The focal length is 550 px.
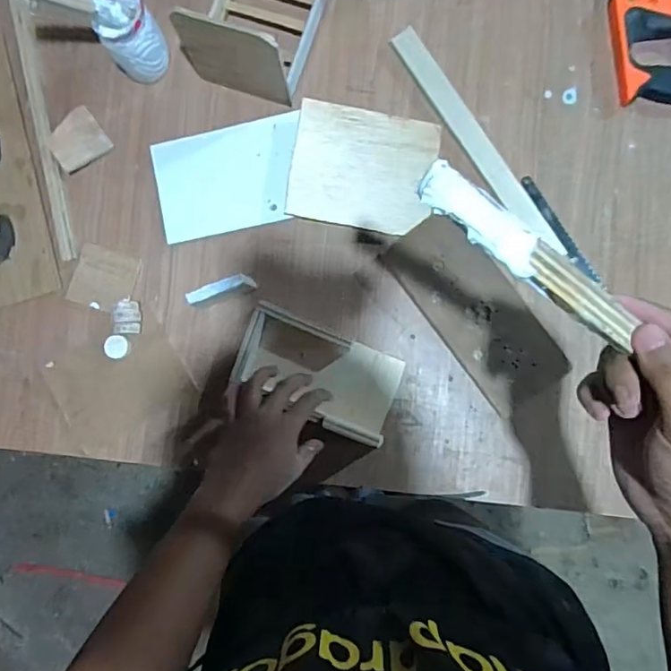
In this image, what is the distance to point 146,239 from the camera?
0.662 m

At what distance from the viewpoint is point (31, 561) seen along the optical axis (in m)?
1.371

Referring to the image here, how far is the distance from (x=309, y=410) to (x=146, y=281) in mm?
265

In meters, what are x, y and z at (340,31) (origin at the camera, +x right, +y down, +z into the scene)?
(0.005, -0.360, 0.675)

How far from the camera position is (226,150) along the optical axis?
0.656m

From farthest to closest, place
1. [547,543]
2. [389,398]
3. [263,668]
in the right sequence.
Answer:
[547,543]
[389,398]
[263,668]

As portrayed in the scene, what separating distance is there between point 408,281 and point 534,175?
0.191m

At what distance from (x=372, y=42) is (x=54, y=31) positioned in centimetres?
39.3

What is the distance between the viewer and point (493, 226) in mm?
288

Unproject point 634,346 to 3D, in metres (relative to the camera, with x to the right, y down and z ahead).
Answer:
(0.165, 0.007, 0.312)

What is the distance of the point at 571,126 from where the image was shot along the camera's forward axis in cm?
65.1

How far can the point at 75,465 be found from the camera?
1387mm

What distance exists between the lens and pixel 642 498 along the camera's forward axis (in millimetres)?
338

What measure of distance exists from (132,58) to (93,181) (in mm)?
147

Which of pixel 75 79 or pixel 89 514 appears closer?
pixel 75 79

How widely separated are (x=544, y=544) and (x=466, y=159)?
3.419 feet

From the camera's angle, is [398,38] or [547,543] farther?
[547,543]

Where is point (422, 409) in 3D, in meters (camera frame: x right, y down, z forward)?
(0.099, 0.086, 0.635)

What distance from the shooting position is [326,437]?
23.02 inches

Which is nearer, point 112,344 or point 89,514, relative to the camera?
point 112,344

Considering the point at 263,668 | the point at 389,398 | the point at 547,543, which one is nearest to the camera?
the point at 263,668

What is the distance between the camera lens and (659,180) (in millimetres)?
640

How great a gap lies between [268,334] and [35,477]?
1.058 m
